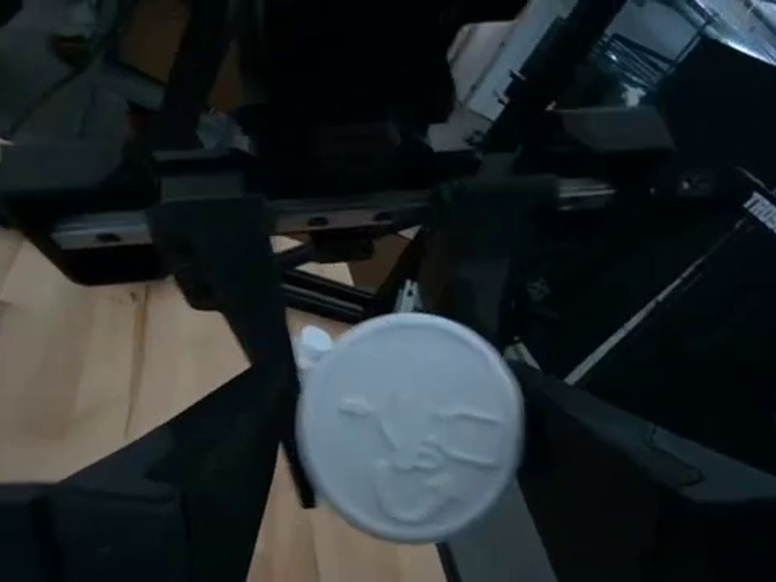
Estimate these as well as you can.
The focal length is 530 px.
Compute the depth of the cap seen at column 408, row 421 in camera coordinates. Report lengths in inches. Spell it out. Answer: Four inches.
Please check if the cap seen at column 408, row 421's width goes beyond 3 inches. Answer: No.
